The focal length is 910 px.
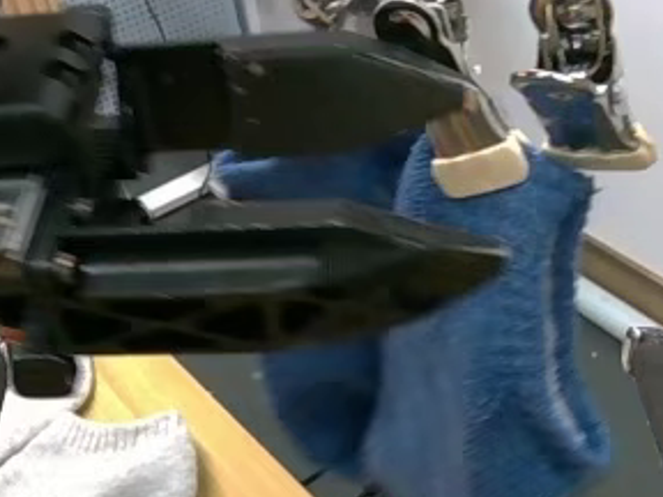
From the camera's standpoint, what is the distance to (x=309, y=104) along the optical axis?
0.615 ft

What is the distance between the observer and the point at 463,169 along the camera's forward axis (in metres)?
0.200

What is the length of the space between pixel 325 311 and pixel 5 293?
0.054 m

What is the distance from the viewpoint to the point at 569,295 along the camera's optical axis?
0.701ft

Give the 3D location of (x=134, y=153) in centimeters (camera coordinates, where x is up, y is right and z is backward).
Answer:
(2.0, -4.2, -18.6)

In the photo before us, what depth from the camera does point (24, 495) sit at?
366 millimetres

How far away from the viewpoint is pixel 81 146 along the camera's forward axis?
0.153 metres

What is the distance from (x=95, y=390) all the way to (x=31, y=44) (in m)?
0.282

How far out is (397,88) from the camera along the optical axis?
0.604ft

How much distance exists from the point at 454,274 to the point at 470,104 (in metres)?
0.057

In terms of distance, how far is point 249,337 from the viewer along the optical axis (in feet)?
0.489

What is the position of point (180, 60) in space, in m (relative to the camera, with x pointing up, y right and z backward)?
(0.039, -0.031, -0.183)

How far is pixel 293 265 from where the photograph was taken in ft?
0.468

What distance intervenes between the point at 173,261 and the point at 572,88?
0.095 meters

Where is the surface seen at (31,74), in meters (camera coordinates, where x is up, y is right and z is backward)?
(0.031, -0.054, -0.158)

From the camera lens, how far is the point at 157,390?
0.417m
